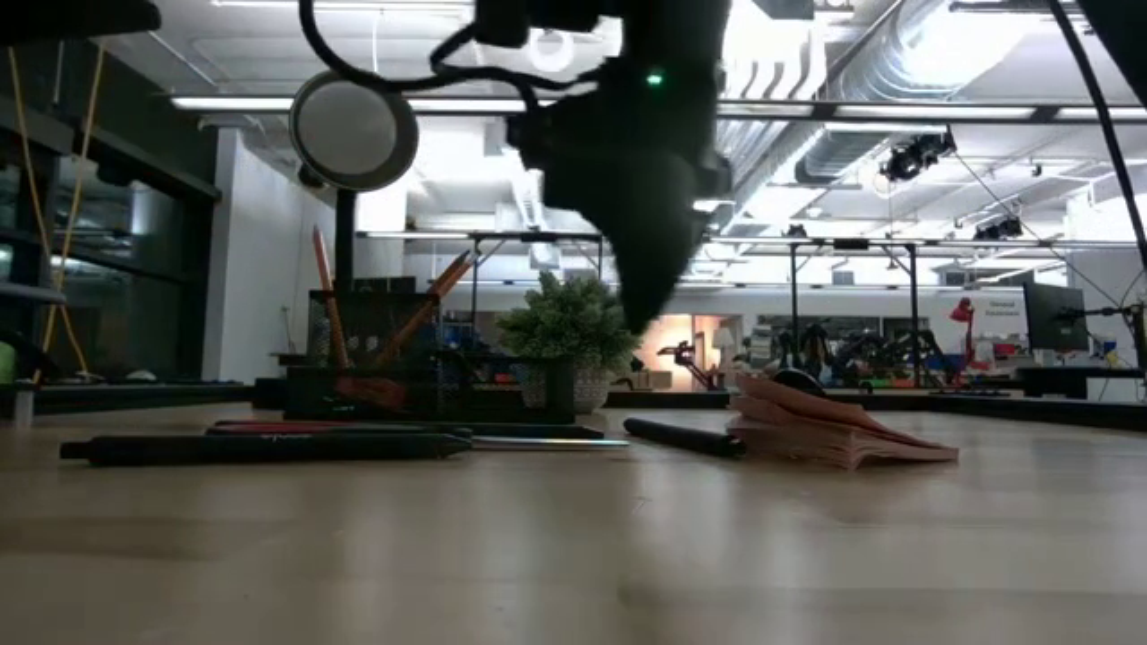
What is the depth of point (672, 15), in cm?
28.5
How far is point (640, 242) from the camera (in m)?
0.321
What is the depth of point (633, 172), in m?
0.244
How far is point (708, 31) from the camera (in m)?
0.290
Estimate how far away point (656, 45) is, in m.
0.290
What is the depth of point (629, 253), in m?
0.324
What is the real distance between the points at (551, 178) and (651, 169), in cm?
4.6
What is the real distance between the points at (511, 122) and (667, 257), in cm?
11.1
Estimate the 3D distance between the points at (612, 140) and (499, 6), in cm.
8.4
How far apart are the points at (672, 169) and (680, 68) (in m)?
0.079
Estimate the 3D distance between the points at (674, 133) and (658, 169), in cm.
7.0
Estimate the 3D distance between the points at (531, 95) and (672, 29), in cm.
7.8
